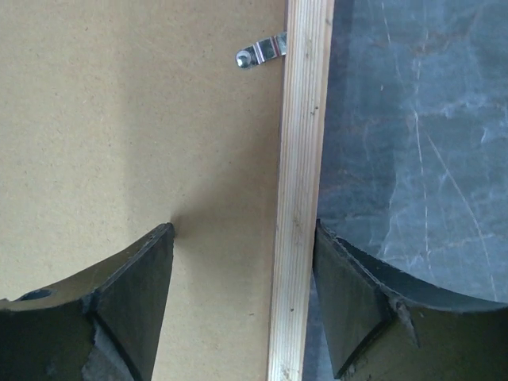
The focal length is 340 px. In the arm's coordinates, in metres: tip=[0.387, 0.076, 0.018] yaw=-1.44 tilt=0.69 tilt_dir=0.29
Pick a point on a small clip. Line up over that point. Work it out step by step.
Small clip: pixel (259, 54)
Spot straight below the gripper: (243, 226)
Gap right in the picture: about 0.007 m
Gap up in the picture: about 0.073 m
Picture right, in the arm's axes = (cos(yaw), sin(yaw)) = (cos(-1.44), sin(-1.44)) = (0.130, -0.991)
Picture up, in the arm's axes = (-sin(yaw), cos(yaw)) = (0.991, 0.130)
Move = gap right * picture right + gap up * picture up = 0.007 * (0.130, -0.991) + 0.073 * (0.991, 0.130) = (0.073, 0.003) m
Goal = tip + move = (0.387, 0.076) + (0.073, 0.003) = (0.460, 0.079) m
Distance to move = sqrt(0.073^2 + 0.003^2) = 0.073 m
Lined up to begin with (within 0.02 m)? 0.073 >= 0.02, so no
